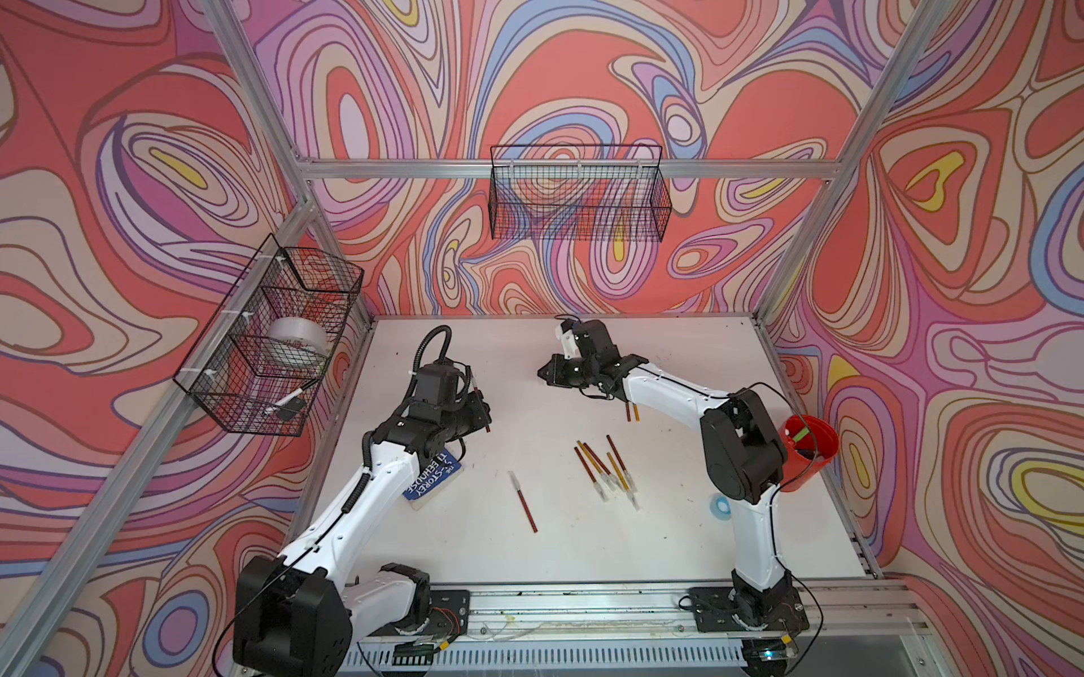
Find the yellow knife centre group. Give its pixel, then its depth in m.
(578, 443), 0.967 m
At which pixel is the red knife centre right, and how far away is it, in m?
(630, 480), 0.906 m
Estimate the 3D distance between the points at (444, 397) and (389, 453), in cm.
13.1
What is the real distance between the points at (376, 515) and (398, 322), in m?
0.841
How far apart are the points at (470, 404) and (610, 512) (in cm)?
39.0
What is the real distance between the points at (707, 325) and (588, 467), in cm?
59.1
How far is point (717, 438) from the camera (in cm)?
53.2
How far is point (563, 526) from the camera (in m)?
0.846
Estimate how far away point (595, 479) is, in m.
0.910
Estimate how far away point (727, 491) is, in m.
0.567
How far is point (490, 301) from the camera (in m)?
1.230
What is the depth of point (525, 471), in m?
0.923
